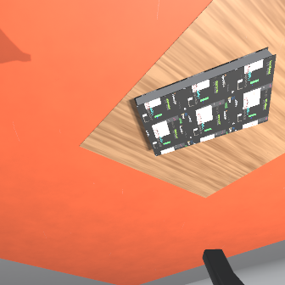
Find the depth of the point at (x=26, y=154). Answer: It's 404 mm away.
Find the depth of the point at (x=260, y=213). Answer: It's 736 mm away.
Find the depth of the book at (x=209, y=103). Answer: It's 380 mm away.
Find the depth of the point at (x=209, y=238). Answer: It's 813 mm away.
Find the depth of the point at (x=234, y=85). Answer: It's 367 mm away.
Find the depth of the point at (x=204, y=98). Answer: It's 373 mm away.
